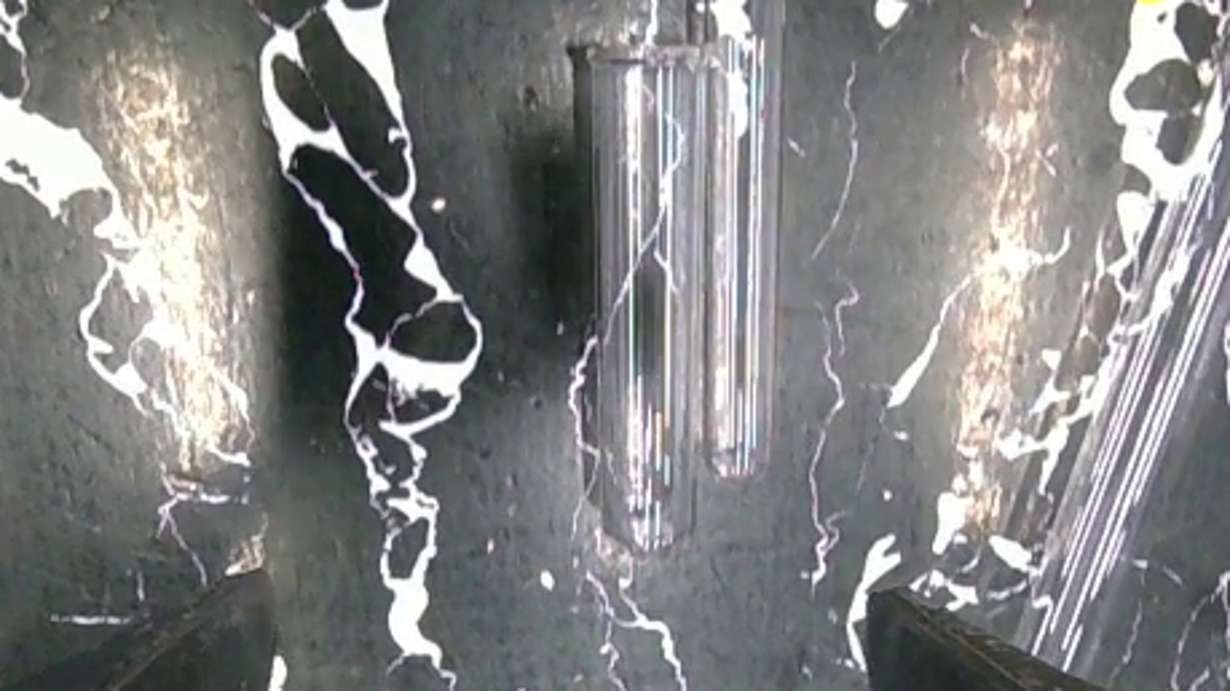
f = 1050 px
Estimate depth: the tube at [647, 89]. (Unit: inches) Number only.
7.6

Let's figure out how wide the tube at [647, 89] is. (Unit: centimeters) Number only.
2.1

